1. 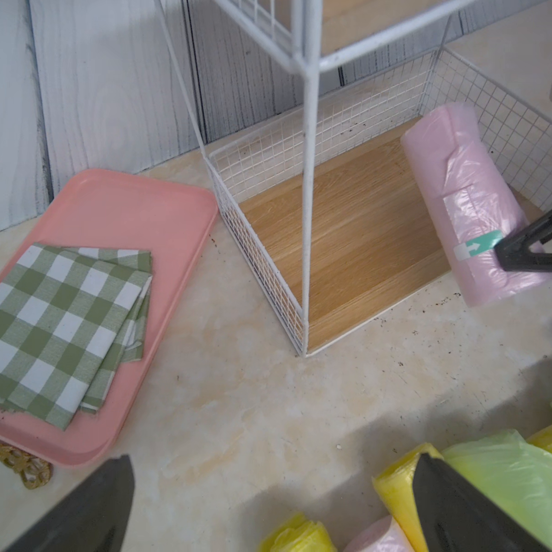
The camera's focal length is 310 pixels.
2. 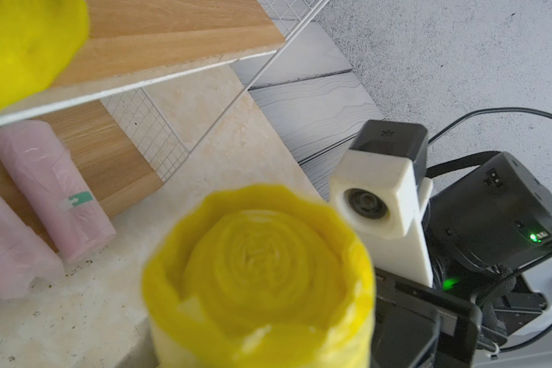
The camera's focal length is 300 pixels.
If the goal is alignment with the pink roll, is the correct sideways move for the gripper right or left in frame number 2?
Left.

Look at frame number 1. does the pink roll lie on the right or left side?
Right.

